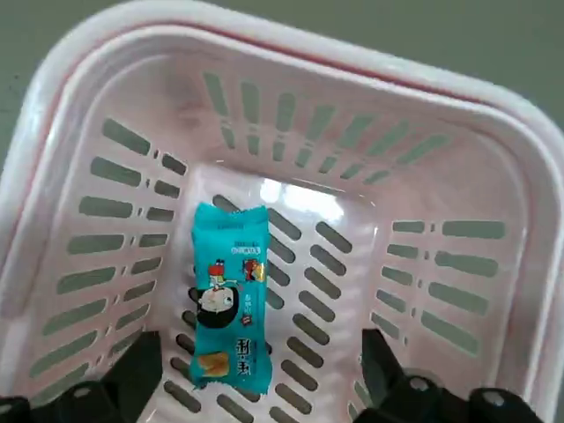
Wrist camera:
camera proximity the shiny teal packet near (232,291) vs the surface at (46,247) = surface at (46,247)
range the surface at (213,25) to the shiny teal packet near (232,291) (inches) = 6
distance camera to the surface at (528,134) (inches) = 5
